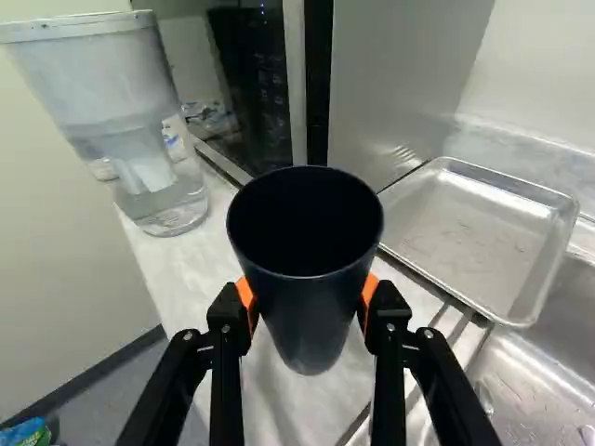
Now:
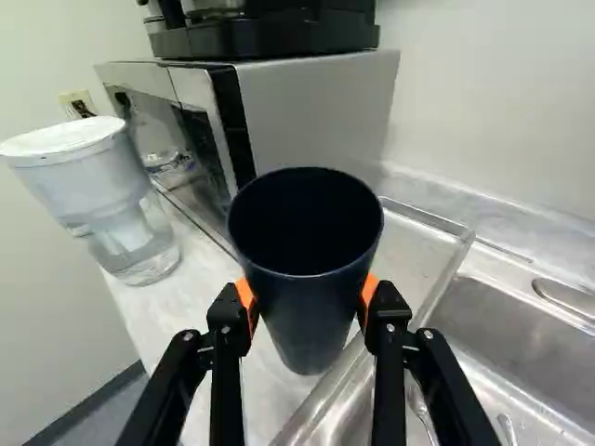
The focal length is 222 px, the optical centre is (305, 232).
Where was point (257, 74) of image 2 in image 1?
out of view
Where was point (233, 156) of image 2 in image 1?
[310, 21]
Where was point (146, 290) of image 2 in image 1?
[169, 242]
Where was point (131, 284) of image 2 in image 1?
[153, 234]
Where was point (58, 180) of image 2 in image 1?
[61, 67]
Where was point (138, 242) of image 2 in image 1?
[161, 183]
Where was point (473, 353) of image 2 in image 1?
[555, 352]
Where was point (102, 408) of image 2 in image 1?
[121, 370]
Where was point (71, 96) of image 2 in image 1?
hidden
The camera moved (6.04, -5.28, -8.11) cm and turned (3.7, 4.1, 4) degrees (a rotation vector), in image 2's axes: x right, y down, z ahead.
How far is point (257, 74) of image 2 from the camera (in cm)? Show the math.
Match in image 1: out of view, so can't triangulate
Depth by eye ≈ 21.8 cm
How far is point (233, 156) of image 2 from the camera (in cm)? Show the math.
Match in image 1: (310, 21)
Lens distortion: small
With the camera's turn undone = (310, 21) rotated by (-3.7, -4.1, -4) degrees = (281, 47)
Disparity in y = 47 − 156 = -109 px
Pixels from centre = 47 − 232 = -185 px
Depth = (focal length × move down − pixels from centre × move ahead) ÷ disparity = (222 × (-5.28) − (-185) × (-8.11)) ÷ (-109) = (-1172.16 − 1500.35) ÷ (-109) = -2672.51 ÷ (-109) = 24.5 cm
